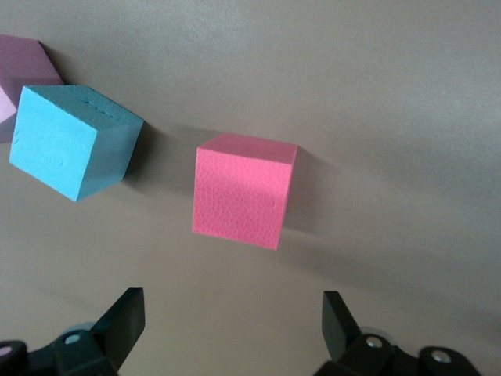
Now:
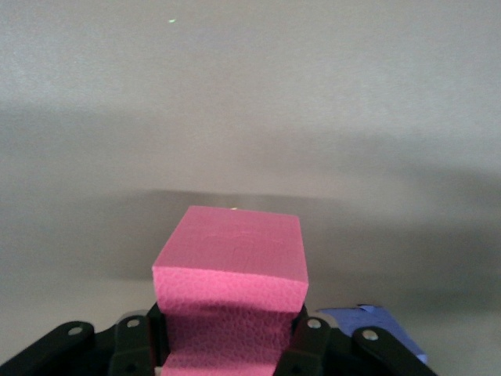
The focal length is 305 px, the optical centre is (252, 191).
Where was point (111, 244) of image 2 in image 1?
[433, 321]
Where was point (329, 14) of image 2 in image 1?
out of view
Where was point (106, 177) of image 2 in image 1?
[465, 274]
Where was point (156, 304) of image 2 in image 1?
on the gripper
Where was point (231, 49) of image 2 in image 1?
out of view
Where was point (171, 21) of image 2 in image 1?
out of view
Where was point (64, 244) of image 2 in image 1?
[394, 308]
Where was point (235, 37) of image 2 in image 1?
out of view
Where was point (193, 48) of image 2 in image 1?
out of view
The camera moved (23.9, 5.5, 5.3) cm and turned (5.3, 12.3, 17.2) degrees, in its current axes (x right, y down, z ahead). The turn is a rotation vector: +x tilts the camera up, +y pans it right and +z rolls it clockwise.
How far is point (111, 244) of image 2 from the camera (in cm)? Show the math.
In image 1: (433, 321)
Lens distortion: small
Corrected for the turn = (433, 321) rotated by (-5.3, -12.3, -17.2) degrees = (389, 292)
Disparity in x = 389 - 111 = 278 px
Pixels from centre = 389 - 252 = 137 px
Depth = (focal length * move right - pixels from centre * move ahead) / disparity = (305 * 23.9 - 137 * 5.3) / 278 = (7289.5 - 726.1) / 278 = 6563.4 / 278 = 23.6 cm
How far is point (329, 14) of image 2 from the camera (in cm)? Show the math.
In image 1: out of view, so can't triangulate
Depth by eye: about 20.6 cm
